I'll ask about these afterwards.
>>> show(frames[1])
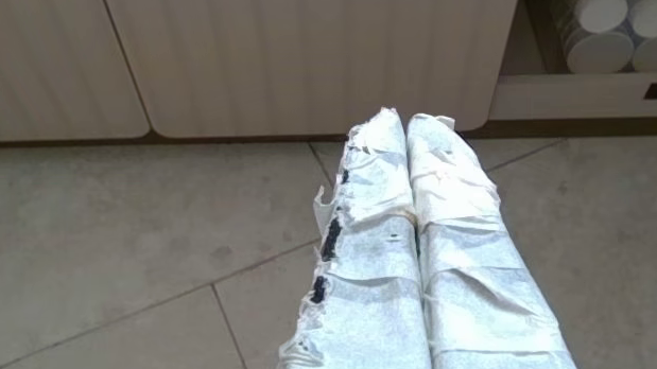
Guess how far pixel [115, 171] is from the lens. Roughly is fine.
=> 93 cm
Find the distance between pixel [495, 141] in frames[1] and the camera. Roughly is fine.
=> 94 cm
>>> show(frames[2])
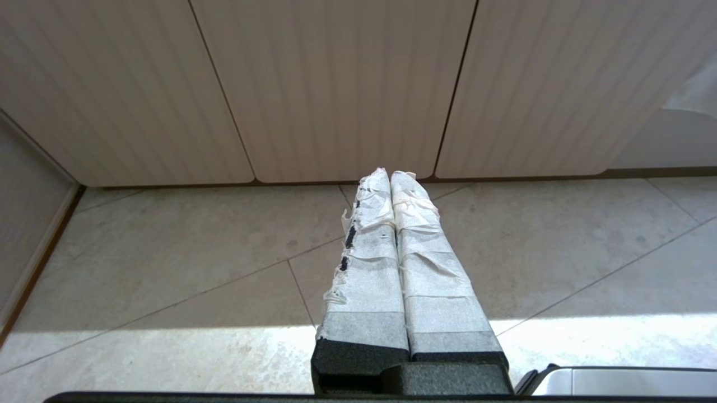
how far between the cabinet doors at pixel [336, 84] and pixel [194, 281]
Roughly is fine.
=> 52 cm
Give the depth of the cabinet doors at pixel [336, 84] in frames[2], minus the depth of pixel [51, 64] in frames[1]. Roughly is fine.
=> -12 cm
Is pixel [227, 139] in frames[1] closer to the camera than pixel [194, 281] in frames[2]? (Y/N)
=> N
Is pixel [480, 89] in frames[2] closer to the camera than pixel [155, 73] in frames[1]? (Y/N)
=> Y
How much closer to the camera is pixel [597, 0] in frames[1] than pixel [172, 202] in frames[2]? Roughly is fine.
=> 12 cm
